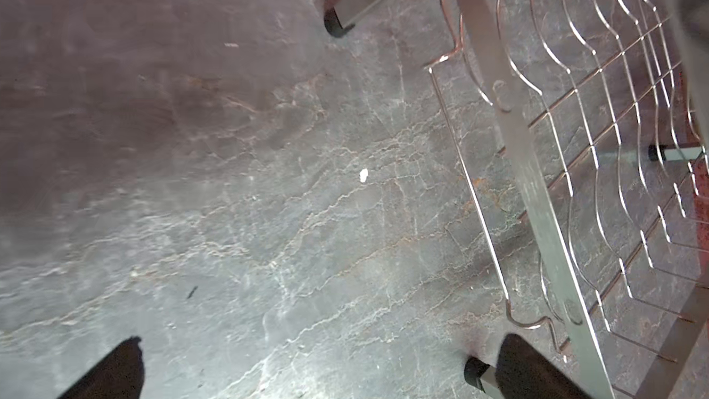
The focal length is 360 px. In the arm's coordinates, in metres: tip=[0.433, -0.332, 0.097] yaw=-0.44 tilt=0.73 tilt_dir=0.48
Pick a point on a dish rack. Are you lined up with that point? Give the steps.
Dish rack: pixel (603, 62)
Going straight down, the gripper lands at: (234, 280)
Error right in the image ≈ 0.345 m
Error up in the image ≈ 0.149 m
Image right, in the arm's axes = (cos(yaw), sin(yaw)) = (cos(-0.44), sin(-0.44)) = (0.905, -0.426)
Image up, in the arm's axes = (-sin(yaw), cos(yaw)) = (0.426, 0.905)
Move = error right · image right + error up · image up = 0.345 · (0.905, -0.426) + 0.149 · (0.426, 0.905) = (0.376, -0.012) m
Goal = tip + move = (0.433, -0.332) + (0.376, -0.012) = (0.809, -0.344) m
Length of the move = √(0.376² + (-0.012)²) = 0.376 m
Lined up (within 0.02 m)? 0.376 ≥ 0.02, so no
